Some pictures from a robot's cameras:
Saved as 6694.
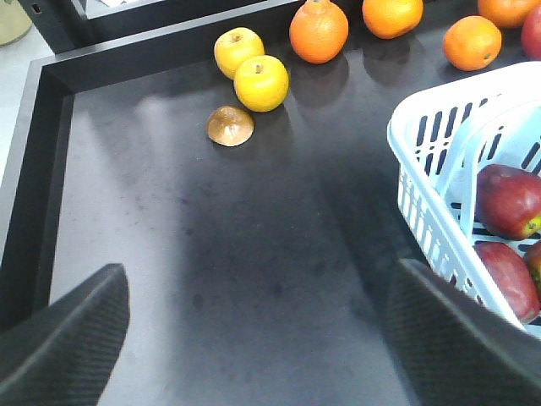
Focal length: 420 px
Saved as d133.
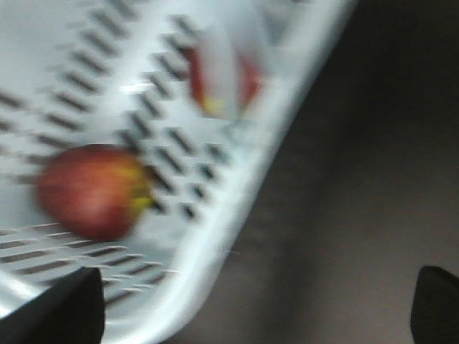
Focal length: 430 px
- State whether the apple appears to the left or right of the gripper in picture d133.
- left
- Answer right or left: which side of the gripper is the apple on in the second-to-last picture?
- right
